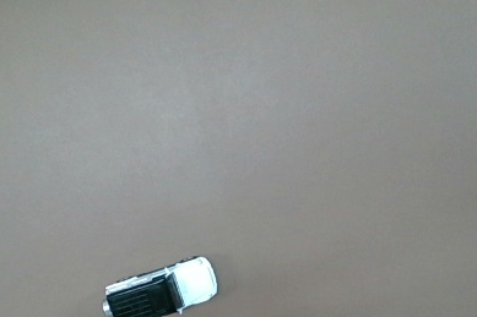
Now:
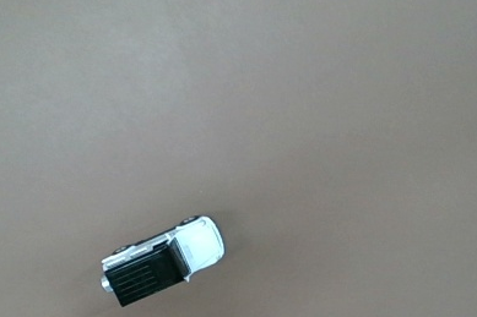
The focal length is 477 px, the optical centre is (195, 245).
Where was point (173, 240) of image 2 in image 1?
[171, 274]
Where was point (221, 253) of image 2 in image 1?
[214, 292]
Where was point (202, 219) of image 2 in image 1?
[200, 259]
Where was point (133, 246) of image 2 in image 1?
[135, 277]
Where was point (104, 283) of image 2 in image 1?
[105, 307]
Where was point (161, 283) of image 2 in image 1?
[155, 312]
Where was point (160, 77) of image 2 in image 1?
[175, 132]
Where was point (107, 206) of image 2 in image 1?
[117, 238]
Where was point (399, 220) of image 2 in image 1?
[380, 280]
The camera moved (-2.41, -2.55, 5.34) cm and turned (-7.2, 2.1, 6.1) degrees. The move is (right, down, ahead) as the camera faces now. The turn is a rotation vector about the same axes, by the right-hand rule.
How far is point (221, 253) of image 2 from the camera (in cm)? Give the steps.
Same point in image 1: (214, 292)
Lens distortion: small
Corrected for the turn = (214, 292) rotated by (7.2, -2.1, -6.1) degrees = (198, 231)
Disparity in x = 198 - 221 = -23 px
Pixels from centre = 198 - 195 = 3 px
Depth = (focal length * move right - pixels from centre * move ahead) / disparity = (477 * (-2.41) - 3 * 5.34) / (-23) = (-1149.57 - 16.02) / (-23) = -1165.59 / (-23) = 50.7 cm
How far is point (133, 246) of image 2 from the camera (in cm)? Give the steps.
Same point in image 1: (135, 277)
Lens distortion: small
Corrected for the turn = (135, 277) rotated by (7.2, -2.1, -6.1) degrees = (118, 224)
Disparity in y = 224 - 246 = -22 px
Pixels from centre = 224 - 245 = -21 px
Depth = (focal length * move down - pixels from centre * move ahead) / disparity = (477 * (-2.55) - (-21) * 5.34) / (-22) = (-1216.35 - (-112.14)) / (-22) = -1104.21 / (-22) = 50.2 cm
